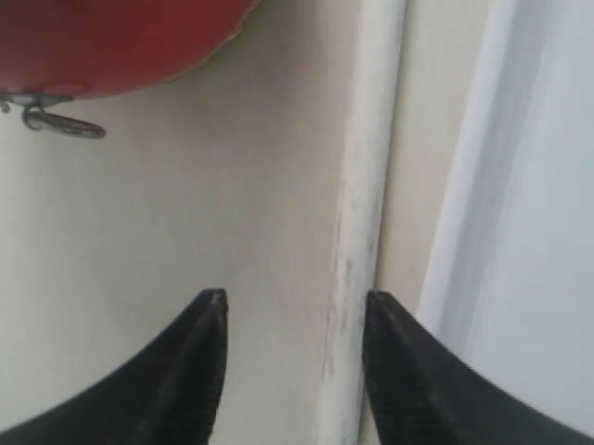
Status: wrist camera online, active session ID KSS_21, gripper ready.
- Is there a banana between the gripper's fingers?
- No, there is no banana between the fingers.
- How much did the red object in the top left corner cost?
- I can't tell its price from the photo.
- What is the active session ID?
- KSS_21
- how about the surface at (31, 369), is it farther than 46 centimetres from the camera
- no
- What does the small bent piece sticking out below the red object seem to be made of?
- It seems to be made of metal.
